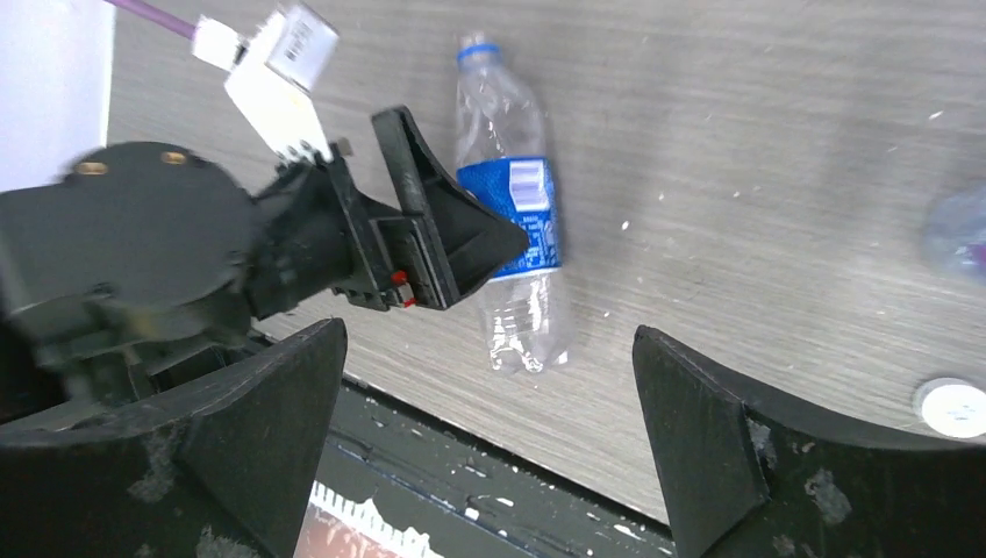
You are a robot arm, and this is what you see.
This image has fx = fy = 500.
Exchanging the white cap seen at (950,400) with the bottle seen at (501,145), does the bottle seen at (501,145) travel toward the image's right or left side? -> right
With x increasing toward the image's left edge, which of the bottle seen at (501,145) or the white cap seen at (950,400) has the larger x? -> the bottle
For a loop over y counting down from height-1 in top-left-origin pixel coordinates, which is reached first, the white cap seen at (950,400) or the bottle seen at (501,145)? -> the white cap
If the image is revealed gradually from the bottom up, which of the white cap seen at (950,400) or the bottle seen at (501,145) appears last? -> the bottle
